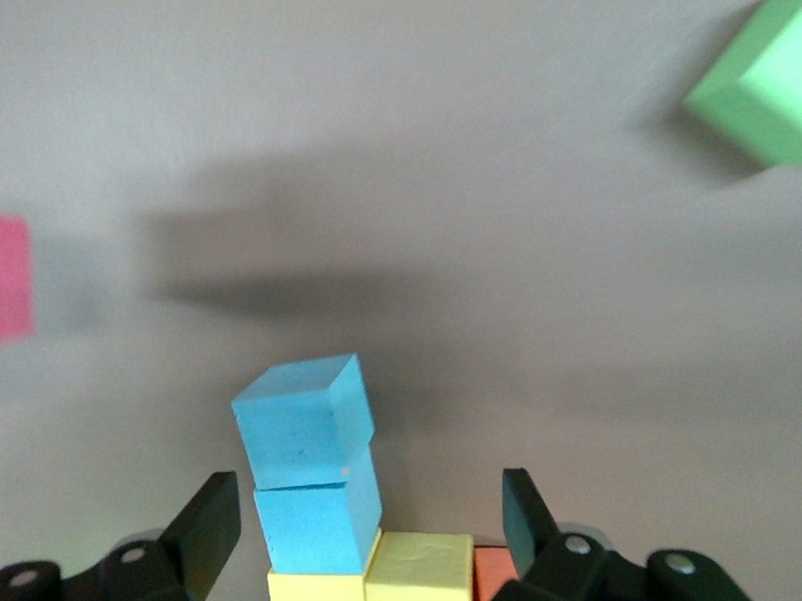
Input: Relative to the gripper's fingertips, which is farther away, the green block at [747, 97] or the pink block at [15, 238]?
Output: the pink block
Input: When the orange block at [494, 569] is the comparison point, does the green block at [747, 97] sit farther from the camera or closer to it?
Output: closer
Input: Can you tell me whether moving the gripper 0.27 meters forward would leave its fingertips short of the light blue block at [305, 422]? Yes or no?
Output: no
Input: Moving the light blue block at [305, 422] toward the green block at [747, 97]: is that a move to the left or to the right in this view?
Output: right
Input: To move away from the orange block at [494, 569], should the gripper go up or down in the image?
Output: up
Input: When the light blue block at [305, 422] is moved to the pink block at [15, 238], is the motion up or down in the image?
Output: up
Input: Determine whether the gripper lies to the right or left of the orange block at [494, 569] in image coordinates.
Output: left
